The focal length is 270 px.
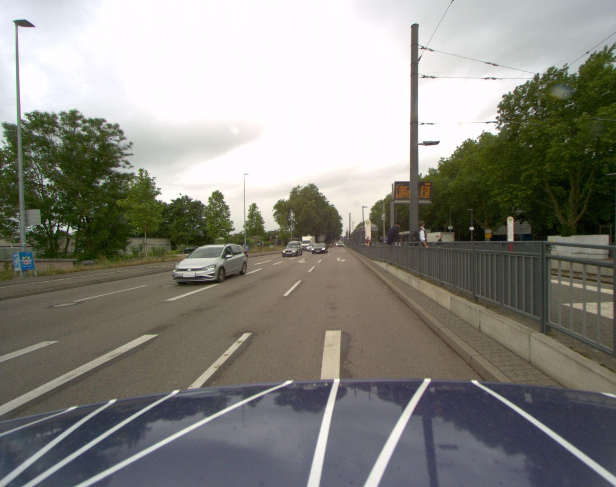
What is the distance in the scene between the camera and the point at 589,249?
45.0 ft

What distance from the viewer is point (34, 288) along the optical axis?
39.8 feet

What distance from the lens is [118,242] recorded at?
33.6 metres

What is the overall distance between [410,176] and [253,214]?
41.2 metres

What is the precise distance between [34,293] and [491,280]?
47.8ft

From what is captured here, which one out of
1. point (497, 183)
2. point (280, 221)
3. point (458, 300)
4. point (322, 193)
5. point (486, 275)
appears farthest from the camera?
point (322, 193)

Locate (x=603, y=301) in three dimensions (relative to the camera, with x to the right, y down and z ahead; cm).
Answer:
(231, 45, 184)

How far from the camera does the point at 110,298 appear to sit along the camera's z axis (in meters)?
9.88

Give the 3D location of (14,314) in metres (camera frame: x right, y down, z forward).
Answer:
(-7.71, 1.89, 8.08)

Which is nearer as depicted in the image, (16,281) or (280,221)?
(16,281)

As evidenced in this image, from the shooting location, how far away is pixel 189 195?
7973cm

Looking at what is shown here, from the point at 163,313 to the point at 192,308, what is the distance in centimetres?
63

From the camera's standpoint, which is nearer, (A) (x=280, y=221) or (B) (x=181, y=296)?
(B) (x=181, y=296)

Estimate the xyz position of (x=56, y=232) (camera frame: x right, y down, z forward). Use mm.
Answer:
(-28653, -1240, 34627)

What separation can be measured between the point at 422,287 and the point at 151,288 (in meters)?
10.5

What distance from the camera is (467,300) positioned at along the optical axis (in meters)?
4.12

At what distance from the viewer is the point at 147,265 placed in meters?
21.9

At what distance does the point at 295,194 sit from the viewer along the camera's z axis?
248 ft

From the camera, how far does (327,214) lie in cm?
7951

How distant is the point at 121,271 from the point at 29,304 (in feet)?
29.6

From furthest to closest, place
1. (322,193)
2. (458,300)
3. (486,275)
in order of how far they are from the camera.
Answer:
(322,193) > (458,300) > (486,275)

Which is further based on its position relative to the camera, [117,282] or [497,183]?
[497,183]

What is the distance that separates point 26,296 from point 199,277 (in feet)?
19.0
